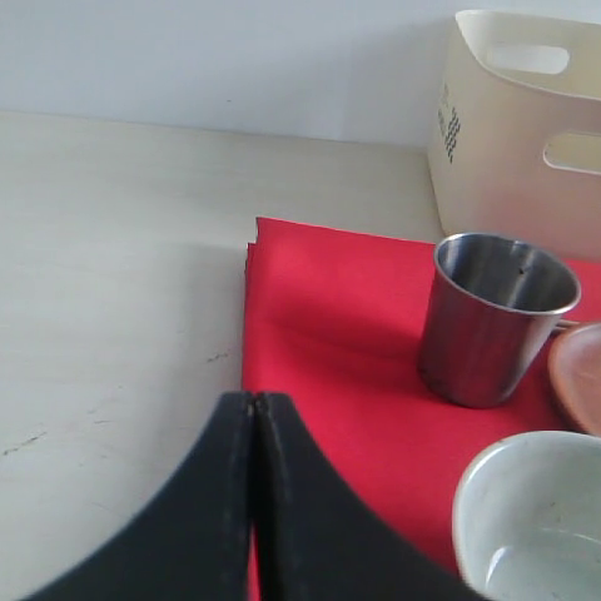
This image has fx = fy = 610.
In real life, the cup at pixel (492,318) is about 9.9 cm long.
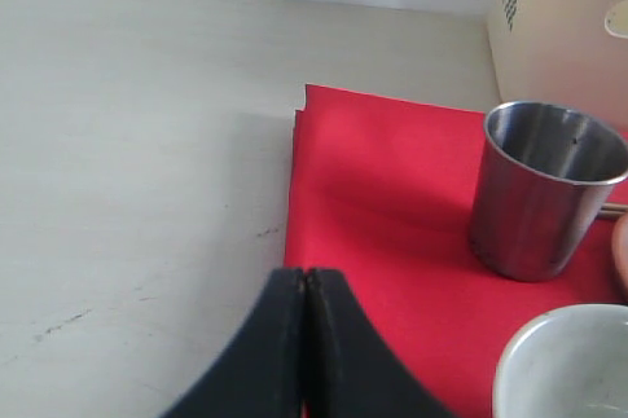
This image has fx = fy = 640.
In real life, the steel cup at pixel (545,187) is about 9.8 cm long.
